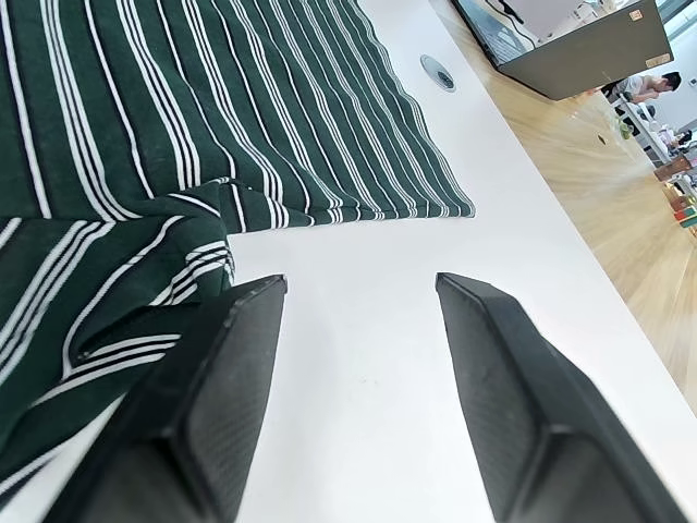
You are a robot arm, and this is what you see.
Operator: From this vantage point, how far off is the surface at column 475, row 39 in cm?
Robot: Roughly 61cm
Operator: Quick one: depth of the surface at column 158, row 34 in cm?
Robot: Roughly 18cm
Operator: How far from the camera would you say the surface at column 158, row 257 is in cm?
Robot: Roughly 13cm
Operator: distance from camera to the surface at column 82, row 192 in cm?
Robot: Roughly 13cm
Operator: Tell which is farther away: the surface at column 645, row 342 or the surface at column 533, row 154.
Robot: The surface at column 533, row 154
Operator: what depth is the surface at column 251, row 227 at
In cm, please.
Robot: Roughly 16cm
Operator: How much is the distance from the surface at column 82, row 192 to the surface at column 251, row 227 in cm?
Robot: Roughly 7cm
